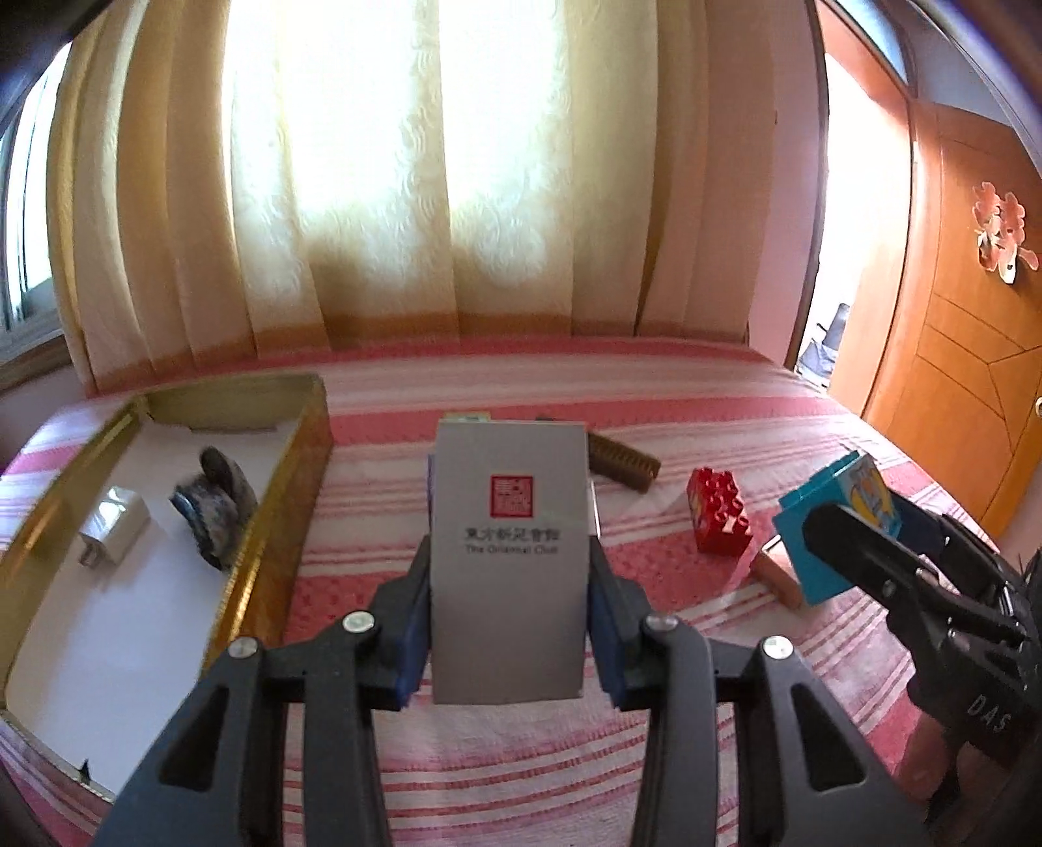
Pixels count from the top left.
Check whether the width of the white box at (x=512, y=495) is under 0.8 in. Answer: no
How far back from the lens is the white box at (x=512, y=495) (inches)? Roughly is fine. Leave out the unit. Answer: 4
